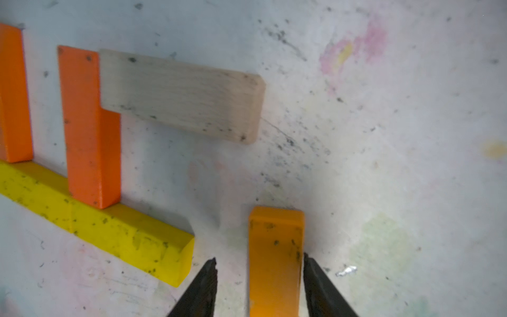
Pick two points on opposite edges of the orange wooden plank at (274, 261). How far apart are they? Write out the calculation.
True size ≈ 2.7 cm
Edge pixels: (249, 261), (301, 262)
Size in pixels = √((301 − 249)² + (262 − 261)²) = 52 px
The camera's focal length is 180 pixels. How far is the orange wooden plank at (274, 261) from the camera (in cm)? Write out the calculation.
Distance = focal length × true size / size in pixels = 180 × 2.7 / 52 = 9.3 cm
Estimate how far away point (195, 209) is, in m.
0.113
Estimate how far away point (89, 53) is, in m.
0.093
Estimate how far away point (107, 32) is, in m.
0.103
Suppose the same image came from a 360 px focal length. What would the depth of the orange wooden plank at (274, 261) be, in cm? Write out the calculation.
Distance = focal length × true size / size in pixels = 360 × 2.7 / 52 = 18.7 cm
